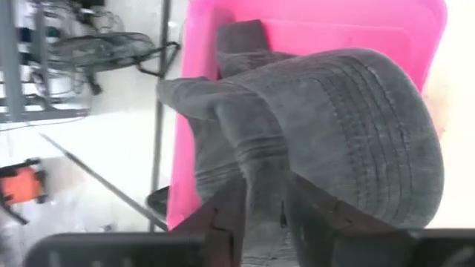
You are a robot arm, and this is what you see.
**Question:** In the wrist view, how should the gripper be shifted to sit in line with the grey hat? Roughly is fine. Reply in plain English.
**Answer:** Needs 34 mm to the right and 20 mm up to point at the grey hat.

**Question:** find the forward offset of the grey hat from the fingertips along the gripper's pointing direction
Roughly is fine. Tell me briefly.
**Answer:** 36 mm forward.

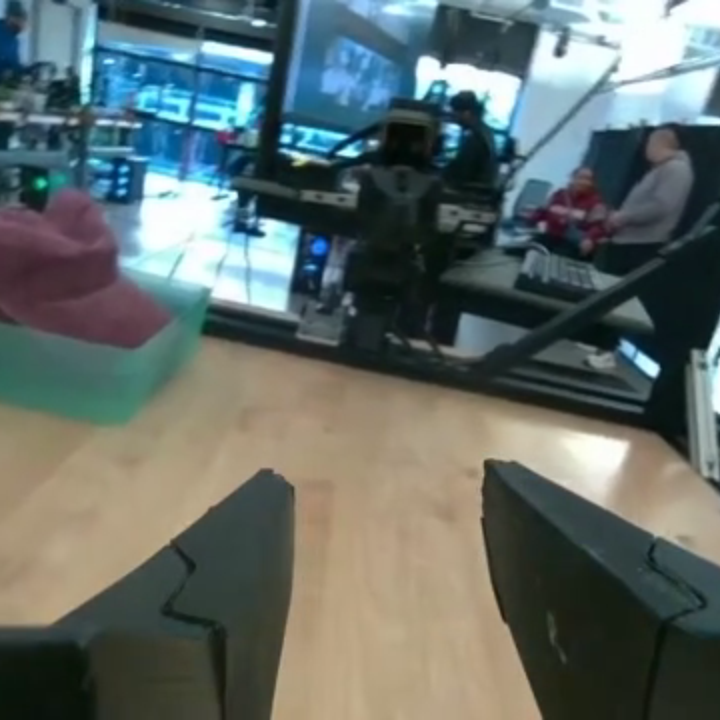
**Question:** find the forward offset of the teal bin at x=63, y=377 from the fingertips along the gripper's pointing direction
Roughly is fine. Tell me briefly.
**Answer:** 364 mm forward.

